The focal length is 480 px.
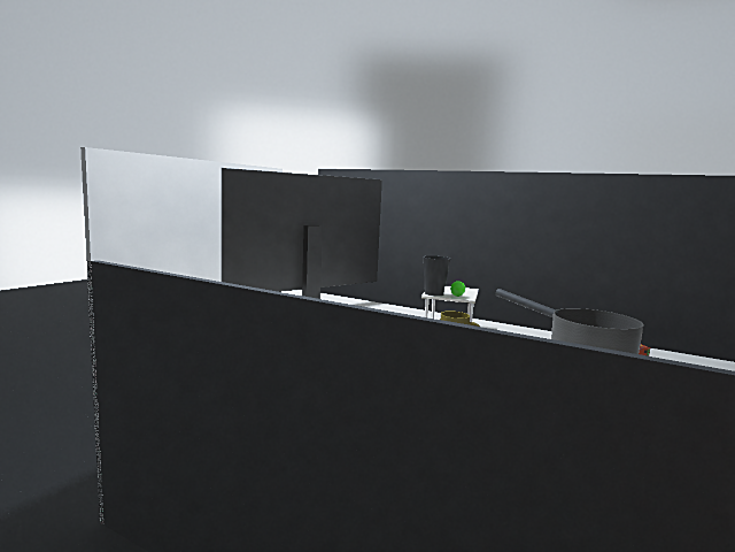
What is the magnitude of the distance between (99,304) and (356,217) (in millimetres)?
827

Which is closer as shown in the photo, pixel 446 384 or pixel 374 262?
pixel 446 384

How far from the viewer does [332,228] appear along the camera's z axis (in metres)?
1.611

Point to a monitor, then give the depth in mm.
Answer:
(299, 230), 1528 mm

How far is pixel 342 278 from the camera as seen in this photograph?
5.490ft

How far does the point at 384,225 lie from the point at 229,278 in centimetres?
81.4

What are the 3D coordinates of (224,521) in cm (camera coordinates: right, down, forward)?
(-34.0, 58.3, 114.6)

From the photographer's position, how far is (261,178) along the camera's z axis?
1.417 meters

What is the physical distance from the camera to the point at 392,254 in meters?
2.024

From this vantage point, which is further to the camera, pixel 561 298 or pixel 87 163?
pixel 561 298

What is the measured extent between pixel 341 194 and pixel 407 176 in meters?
0.435

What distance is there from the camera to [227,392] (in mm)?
1086

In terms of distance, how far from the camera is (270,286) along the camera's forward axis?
149.3 cm

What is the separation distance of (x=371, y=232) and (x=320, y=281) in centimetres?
26.6

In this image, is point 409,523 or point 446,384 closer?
point 446,384

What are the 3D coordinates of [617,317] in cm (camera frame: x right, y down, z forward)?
(64.0, 10.7, 123.5)

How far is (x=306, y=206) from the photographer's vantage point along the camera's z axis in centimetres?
153.1

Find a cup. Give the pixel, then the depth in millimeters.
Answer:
[435,274], 1325 millimeters

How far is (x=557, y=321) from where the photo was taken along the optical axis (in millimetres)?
1171
